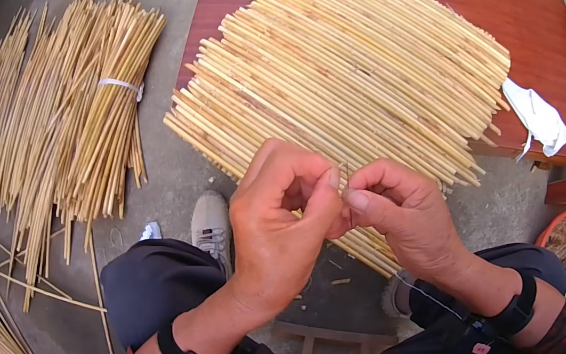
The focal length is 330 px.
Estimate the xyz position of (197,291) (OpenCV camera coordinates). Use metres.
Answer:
(-0.088, 0.118, 0.316)

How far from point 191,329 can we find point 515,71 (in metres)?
0.72

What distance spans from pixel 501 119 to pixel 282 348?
26.38 inches

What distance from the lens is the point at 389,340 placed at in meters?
0.65

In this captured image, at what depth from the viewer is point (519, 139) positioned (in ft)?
1.65

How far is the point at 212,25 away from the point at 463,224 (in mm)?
699

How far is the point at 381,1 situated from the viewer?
527 mm

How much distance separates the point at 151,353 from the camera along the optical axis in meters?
0.24

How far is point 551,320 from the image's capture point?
0.22 metres

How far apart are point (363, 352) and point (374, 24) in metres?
0.67

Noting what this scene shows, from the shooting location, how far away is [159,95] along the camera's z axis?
767 mm

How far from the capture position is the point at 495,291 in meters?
0.23

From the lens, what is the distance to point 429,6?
20.21 inches

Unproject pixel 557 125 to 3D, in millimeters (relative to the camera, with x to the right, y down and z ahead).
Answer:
(537, -92, 469)

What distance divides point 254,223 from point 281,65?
39.0cm

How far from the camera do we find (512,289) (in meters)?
0.23

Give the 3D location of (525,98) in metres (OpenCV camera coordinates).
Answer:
(0.478, -0.147, 0.505)

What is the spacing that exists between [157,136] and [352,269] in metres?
0.56
